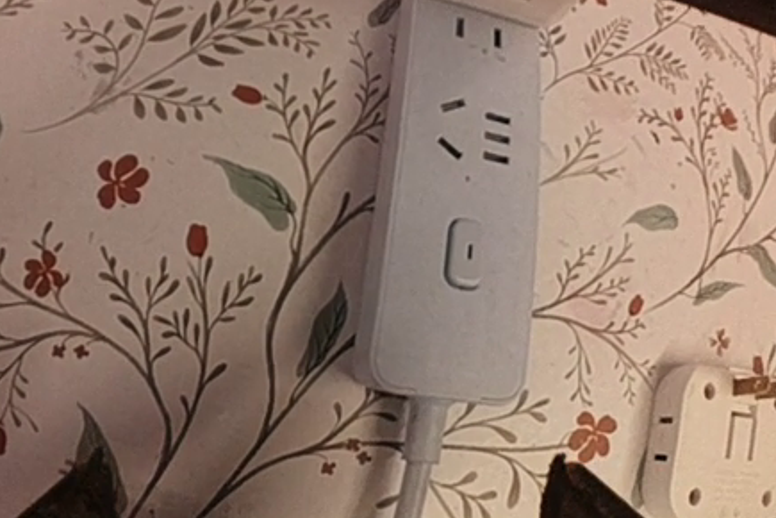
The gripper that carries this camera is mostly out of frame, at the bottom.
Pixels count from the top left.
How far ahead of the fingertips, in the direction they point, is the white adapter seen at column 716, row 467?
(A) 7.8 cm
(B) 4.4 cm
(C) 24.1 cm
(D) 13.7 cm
(B)
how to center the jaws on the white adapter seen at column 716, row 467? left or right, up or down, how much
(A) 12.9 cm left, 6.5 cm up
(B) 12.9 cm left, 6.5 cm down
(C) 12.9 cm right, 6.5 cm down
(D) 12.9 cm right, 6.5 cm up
(C)
